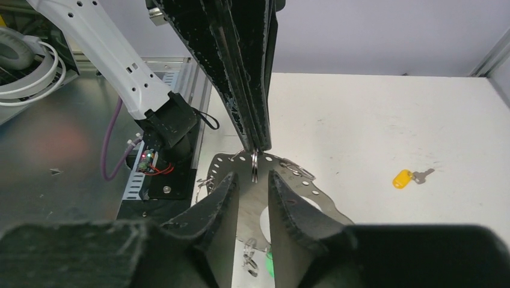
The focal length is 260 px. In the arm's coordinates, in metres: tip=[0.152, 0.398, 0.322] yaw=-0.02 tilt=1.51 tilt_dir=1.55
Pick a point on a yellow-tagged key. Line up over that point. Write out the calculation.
Yellow-tagged key: pixel (402, 179)
Where the gripper would land: (256, 274)
Error right in the image ≈ 0.280 m
Error up in the image ≈ 0.165 m
Image right, in the arm's axes = (cos(yaw), sin(yaw)) = (cos(-0.02), sin(-0.02)) = (1.000, -0.020)
Image up, in the arm's axes = (-sin(yaw), cos(yaw)) = (0.020, 1.000)
Move = error right · image right + error up · image up = 0.280 · (1.000, -0.020) + 0.165 · (0.020, 1.000) = (0.283, 0.159) m
Target = tip + move = (0.152, 0.398) + (0.283, 0.159) = (0.435, 0.557) m
Distance to move = √(0.283² + 0.159²) = 0.325 m
Lined up before the move (within 0.02 m)? 0.325 ≥ 0.02, so no
